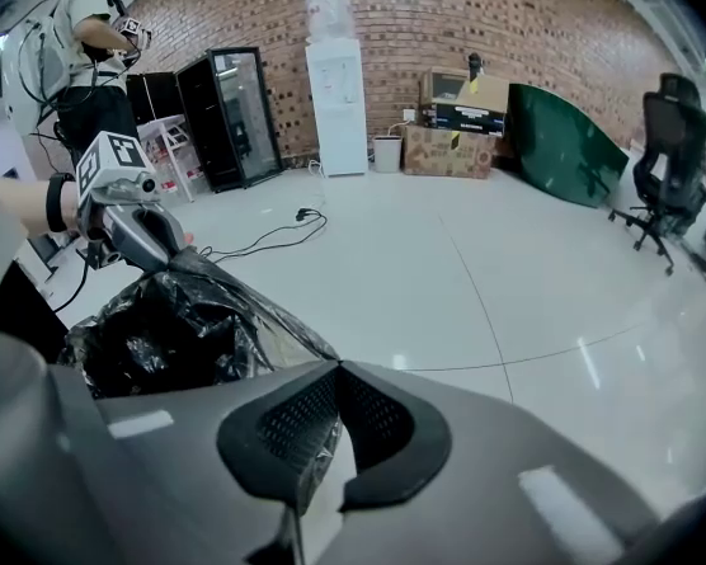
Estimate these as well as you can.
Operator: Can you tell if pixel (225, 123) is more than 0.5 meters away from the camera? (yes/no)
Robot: yes
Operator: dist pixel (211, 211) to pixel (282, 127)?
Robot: 0.938 meters
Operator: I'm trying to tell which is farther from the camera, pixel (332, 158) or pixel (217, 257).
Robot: pixel (332, 158)
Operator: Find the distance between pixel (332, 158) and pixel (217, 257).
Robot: 0.940 meters
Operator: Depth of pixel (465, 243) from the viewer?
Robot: 0.641 meters
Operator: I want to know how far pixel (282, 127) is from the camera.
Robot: 1.258 meters
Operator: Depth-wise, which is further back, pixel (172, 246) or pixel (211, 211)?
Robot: pixel (211, 211)
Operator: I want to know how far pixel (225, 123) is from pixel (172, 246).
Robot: 1.445 meters
